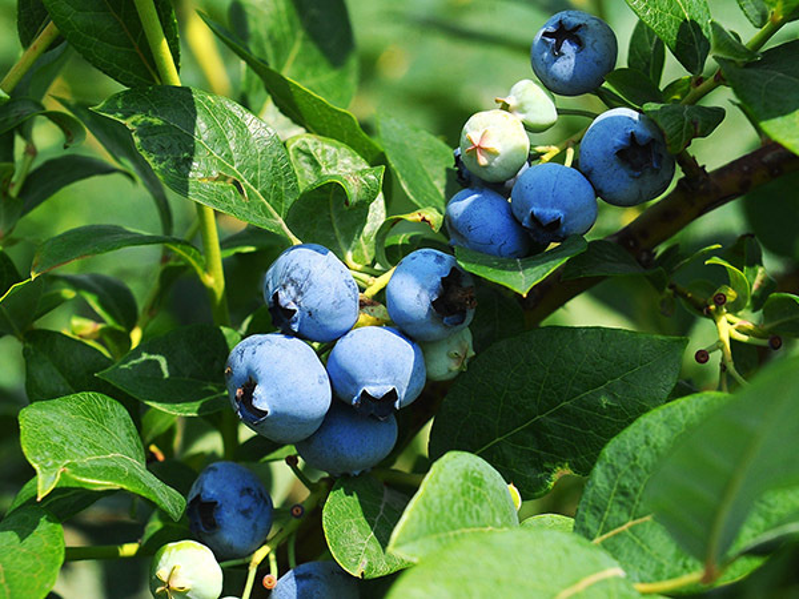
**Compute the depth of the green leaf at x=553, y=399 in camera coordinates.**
0.209 metres.

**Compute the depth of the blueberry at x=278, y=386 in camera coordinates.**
0.195 metres.

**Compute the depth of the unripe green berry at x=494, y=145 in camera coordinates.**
0.208 metres.

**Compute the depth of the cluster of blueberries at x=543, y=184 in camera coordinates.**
0.205 metres.

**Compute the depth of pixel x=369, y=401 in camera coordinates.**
0.201 metres.

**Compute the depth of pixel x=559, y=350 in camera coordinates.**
0.207 metres.

